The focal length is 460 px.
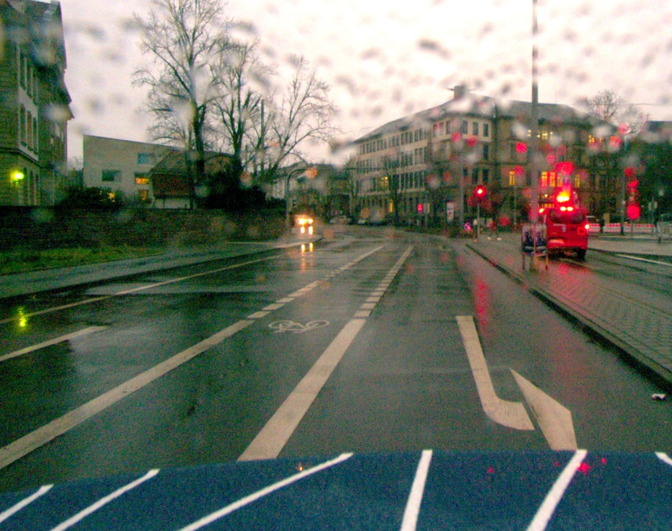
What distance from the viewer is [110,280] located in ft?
49.2

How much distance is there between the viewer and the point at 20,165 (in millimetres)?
36888

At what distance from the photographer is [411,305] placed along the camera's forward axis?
9028mm

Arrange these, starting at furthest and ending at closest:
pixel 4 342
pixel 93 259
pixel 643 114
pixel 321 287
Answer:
pixel 643 114 > pixel 93 259 > pixel 321 287 > pixel 4 342

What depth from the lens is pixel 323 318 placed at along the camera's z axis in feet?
27.2

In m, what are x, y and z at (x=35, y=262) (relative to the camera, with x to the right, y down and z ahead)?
(-9.81, -0.21, 18.04)

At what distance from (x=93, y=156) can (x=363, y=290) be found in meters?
84.9

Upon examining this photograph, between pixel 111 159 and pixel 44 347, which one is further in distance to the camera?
pixel 111 159

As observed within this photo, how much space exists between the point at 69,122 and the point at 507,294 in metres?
74.1

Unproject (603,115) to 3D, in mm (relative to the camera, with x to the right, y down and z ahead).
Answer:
(38455, -21259, 57411)

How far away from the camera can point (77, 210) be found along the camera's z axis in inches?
1078

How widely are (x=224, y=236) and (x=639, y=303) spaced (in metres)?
29.9

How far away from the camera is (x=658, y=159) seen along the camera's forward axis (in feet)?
199

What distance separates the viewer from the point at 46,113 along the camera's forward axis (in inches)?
1822

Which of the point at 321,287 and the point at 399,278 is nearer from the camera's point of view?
the point at 321,287

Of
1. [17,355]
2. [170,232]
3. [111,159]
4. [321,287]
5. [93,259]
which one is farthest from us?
[111,159]

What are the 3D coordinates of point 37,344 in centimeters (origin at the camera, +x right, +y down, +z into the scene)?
(-416, 109, 784)

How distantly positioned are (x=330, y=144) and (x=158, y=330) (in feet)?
104

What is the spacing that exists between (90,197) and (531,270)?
24695 millimetres

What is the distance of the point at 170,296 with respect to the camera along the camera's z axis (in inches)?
468

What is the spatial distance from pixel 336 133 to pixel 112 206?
16.2 metres

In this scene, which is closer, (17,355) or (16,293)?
(17,355)

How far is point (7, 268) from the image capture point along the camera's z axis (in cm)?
1674
